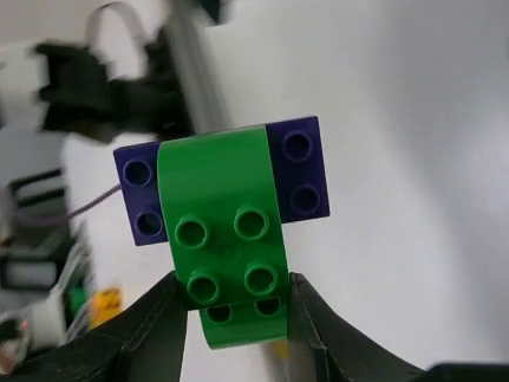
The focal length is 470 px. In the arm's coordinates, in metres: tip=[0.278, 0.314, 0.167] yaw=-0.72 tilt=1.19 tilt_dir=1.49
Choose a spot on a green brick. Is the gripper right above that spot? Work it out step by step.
Green brick: at (216, 189)
Going straight down, the gripper lands at: (490, 257)
Error right in the picture ≈ 0.017 m (measured in the arm's xy plane; from this camera angle, the point appears left of the landing spot)
Error up in the picture ≈ 0.029 m
Picture right, in the arm's axes = (cos(yaw), sin(yaw)) = (cos(-0.72), sin(-0.72)) = (0.752, -0.659)
Picture up, in the arm's axes = (-sin(yaw), cos(yaw)) = (0.659, 0.752)
Move = error right · picture right + error up · picture up = 0.017 · (0.752, -0.659) + 0.029 · (0.659, 0.752) = (0.032, 0.011) m
New position = tip + move = (0.278, 0.314) + (0.032, 0.011) = (0.310, 0.325) m
Distance to move = √(0.032² + 0.011²) = 0.034 m
Lined up (within 0.02 m)? 0.034 ≥ 0.02, so no
